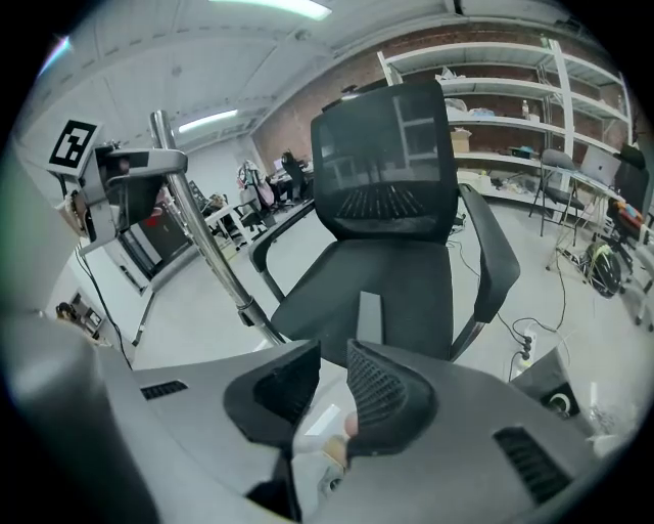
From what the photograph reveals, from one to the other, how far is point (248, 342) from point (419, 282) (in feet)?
4.071

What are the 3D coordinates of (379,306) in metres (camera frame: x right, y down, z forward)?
(0.118, 0.100, 0.366)

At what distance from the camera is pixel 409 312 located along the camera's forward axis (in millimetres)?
340

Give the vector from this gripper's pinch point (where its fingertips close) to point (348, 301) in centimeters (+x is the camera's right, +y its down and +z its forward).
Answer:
(5.5, 4.5, 31.6)

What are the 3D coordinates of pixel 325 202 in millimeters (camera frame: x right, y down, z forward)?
(-24, -248, 576)

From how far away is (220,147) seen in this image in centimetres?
349.3

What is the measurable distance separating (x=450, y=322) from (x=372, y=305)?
0.615ft

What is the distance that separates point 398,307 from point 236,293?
35.8 cm

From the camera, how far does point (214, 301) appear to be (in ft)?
5.360

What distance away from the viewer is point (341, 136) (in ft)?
1.517

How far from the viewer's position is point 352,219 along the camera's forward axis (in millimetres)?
577

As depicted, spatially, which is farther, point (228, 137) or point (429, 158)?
point (228, 137)

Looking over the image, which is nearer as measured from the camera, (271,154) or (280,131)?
(280,131)

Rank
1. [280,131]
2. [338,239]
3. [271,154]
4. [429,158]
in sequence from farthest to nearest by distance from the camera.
[271,154], [280,131], [338,239], [429,158]

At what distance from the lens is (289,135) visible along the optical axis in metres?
3.215

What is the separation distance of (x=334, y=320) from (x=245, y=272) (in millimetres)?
1853

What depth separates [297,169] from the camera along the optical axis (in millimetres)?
2381

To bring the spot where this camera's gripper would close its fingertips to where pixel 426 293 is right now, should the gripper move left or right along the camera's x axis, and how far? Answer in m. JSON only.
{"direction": "right", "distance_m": 0.250}

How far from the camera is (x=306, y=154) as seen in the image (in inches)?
131.05

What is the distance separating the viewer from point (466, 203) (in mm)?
257

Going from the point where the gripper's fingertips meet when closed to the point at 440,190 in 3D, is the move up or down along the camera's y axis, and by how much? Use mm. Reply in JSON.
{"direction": "up", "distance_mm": 258}

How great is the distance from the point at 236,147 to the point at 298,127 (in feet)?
8.258

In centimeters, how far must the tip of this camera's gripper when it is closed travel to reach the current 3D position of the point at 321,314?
32.3

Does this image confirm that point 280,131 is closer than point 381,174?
No

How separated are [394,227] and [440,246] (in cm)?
17.2

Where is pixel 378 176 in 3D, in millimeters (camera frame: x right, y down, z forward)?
(154, -293, 456)

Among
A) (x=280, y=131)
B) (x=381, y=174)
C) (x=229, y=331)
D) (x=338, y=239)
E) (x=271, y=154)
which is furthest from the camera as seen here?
(x=271, y=154)
